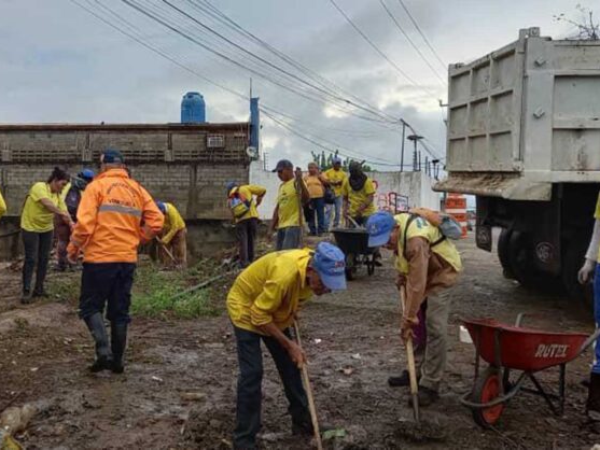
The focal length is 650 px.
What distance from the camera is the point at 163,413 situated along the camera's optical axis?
178 inches

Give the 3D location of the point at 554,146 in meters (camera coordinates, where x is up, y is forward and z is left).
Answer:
(0.82, 6.88, -2.67)

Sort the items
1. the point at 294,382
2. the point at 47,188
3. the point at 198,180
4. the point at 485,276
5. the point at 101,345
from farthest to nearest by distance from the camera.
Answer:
the point at 198,180, the point at 485,276, the point at 47,188, the point at 101,345, the point at 294,382

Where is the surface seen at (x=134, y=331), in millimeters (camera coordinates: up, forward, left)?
(-1158, 6999, 1810)

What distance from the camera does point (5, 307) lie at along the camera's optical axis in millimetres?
7693

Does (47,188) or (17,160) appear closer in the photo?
(47,188)

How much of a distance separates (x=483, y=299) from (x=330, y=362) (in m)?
3.63

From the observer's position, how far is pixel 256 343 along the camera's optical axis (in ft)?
12.8

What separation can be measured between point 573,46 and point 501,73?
0.84m

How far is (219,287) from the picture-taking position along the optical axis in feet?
31.6

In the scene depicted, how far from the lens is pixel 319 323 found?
755 cm

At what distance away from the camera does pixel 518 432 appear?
4.31 m

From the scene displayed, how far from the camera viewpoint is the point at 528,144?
271 inches

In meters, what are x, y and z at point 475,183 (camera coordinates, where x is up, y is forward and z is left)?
(0.51, 7.96, -2.14)

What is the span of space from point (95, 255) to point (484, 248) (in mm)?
5748

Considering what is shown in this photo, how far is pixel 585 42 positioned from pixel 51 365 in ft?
20.2

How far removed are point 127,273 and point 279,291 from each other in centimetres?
217

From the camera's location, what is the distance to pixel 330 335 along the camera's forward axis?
699cm

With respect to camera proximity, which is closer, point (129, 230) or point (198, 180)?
point (129, 230)

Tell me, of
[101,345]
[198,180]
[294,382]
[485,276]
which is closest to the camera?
[294,382]

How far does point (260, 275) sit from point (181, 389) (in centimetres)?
179

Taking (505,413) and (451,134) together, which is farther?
(451,134)

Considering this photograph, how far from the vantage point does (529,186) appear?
22.5 ft
